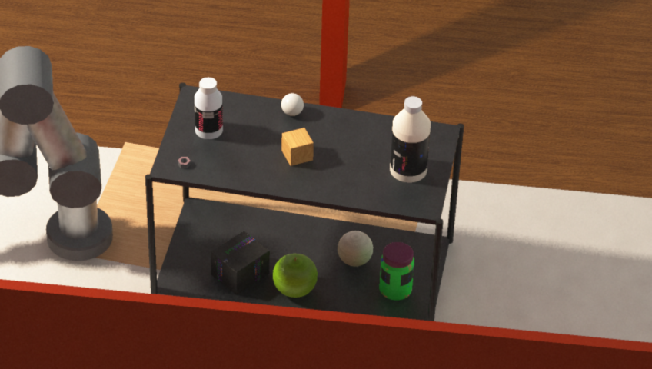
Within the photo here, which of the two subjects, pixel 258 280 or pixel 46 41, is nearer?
pixel 258 280

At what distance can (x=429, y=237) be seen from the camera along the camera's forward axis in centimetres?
398.1

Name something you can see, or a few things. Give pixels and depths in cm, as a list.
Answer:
- bottle (410, 142): 360.8 cm

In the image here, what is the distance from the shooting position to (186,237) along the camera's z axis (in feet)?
13.01

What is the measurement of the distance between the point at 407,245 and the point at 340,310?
0.566 feet

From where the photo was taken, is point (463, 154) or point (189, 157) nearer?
point (189, 157)

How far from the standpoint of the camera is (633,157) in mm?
5514

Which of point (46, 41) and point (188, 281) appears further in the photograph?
point (46, 41)

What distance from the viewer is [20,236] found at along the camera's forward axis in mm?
3974

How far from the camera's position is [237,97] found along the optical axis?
12.552 feet

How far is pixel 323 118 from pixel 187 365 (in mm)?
592

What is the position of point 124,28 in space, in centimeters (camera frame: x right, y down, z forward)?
(-56.5, -43.7, 584.7)

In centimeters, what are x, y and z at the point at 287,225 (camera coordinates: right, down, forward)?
(-7.3, 7.9, 399.6)

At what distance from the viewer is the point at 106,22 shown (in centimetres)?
586.4

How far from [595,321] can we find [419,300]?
1.076 ft

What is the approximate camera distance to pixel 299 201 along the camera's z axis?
3.64m

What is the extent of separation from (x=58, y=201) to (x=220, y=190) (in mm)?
350

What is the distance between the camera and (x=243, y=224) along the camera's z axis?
3996mm
